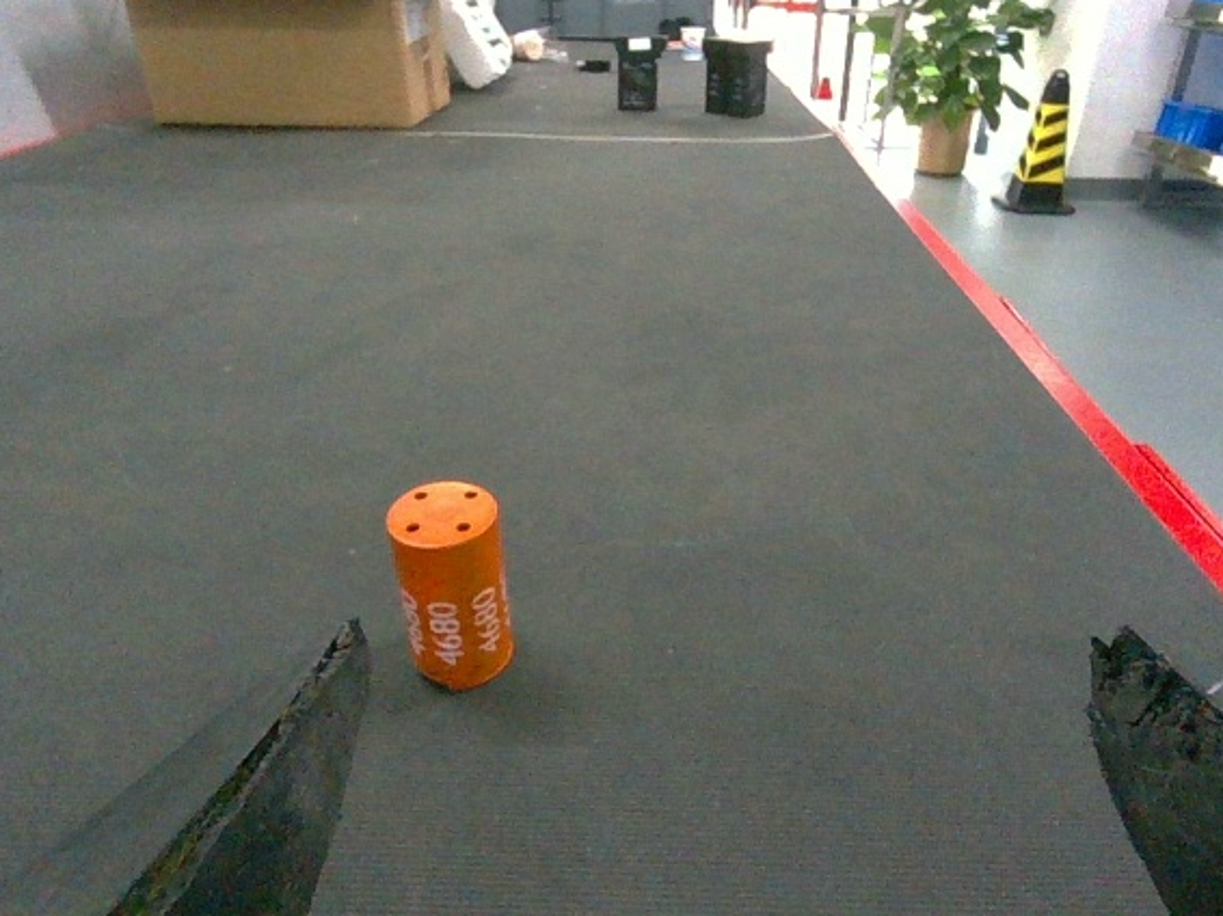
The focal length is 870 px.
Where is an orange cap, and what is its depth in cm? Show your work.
Pixel: (450, 584)
Edges: (436, 483), (475, 687)
Size in the image = sqrt((475 - 436)^2 + (687 - 483)^2) = 208 px
True size: about 8.9 cm
Distance from the camera = focal length * true size / size in the image = 870 * 8.9 / 208 = 37.2 cm
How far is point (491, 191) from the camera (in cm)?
112.5
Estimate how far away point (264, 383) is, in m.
0.63
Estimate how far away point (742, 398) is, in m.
0.62
